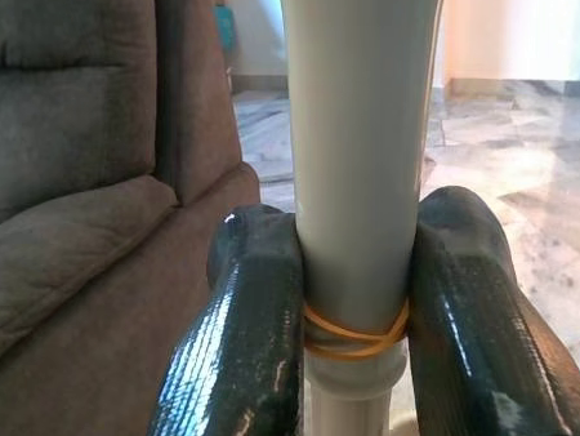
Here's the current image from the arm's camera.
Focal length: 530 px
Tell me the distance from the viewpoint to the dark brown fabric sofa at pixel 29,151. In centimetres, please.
approx. 83.4 centimetres
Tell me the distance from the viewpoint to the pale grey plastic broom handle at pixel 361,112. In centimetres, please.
approx. 6.8 centimetres
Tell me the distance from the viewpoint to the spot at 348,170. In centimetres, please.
approx. 7.3 centimetres
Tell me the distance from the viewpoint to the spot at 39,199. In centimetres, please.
approx. 84.5 centimetres
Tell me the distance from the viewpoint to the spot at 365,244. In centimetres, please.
approx. 8.0 centimetres
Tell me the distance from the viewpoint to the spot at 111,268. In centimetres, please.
approx. 78.9 centimetres
